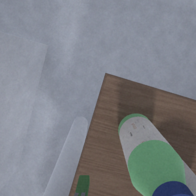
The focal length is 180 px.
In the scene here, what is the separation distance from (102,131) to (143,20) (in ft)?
3.11

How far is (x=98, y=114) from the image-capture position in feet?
0.86

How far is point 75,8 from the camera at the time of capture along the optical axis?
3.355 feet

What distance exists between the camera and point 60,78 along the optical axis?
1.10 metres

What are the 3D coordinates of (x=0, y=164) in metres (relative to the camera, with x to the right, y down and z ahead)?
(-0.450, 0.307, 0.885)

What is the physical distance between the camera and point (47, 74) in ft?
3.61

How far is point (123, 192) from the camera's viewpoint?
0.29 metres

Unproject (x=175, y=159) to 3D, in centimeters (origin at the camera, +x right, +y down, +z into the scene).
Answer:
(6.5, 5.2, 15.2)

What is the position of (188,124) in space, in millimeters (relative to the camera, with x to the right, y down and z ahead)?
(133, 39, 264)

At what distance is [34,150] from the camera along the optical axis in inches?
47.13

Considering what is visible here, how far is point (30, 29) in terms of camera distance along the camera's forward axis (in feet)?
3.44

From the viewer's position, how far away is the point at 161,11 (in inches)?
40.24

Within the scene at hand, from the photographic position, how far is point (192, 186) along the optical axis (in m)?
0.21

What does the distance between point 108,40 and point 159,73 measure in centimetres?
36.8

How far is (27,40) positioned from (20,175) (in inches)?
35.51
